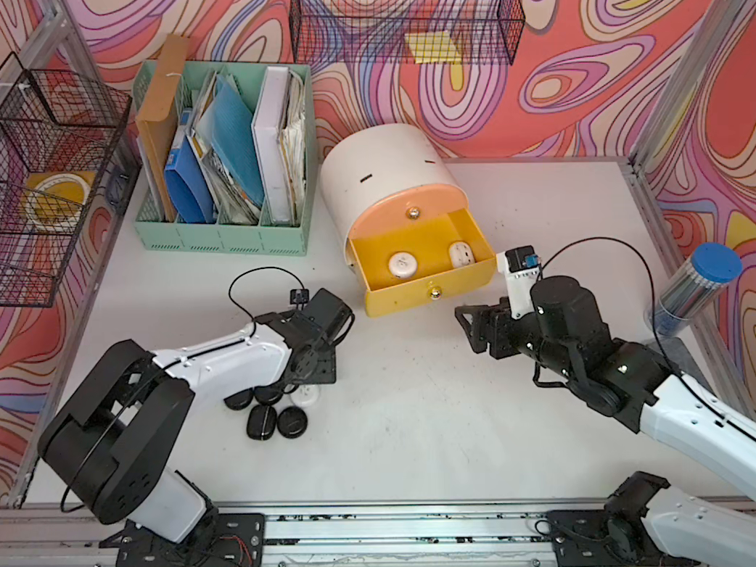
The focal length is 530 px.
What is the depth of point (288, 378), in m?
0.663
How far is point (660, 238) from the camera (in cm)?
112.5
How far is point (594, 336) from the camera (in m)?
0.599
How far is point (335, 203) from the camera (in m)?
0.949
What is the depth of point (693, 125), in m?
1.078
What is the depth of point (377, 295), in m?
0.812
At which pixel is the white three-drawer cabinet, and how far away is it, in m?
(360, 166), 0.926 m
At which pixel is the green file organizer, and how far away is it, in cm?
(297, 239), 101.7 cm
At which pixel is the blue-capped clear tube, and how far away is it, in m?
(709, 267), 0.811 m
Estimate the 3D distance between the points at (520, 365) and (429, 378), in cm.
23.6
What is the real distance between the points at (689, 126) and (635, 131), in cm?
13.2
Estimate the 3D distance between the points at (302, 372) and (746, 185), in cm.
82.0
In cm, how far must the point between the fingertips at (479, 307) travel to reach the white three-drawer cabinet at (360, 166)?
31.1
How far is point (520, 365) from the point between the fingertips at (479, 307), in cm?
12.3
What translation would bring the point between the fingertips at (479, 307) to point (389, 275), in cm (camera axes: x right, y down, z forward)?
-13.3, -3.5, 10.4
